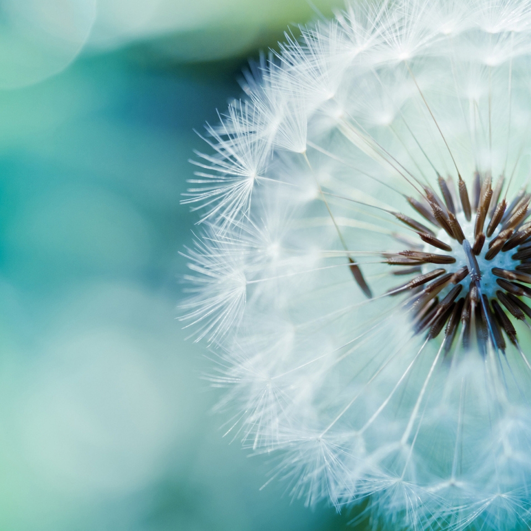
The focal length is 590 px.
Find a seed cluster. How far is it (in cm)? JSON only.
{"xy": [479, 254], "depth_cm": 3.8}
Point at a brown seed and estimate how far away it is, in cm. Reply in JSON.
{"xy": [417, 258], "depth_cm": 3.9}
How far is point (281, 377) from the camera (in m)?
0.04
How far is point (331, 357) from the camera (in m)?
0.04
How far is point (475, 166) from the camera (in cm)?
4.1
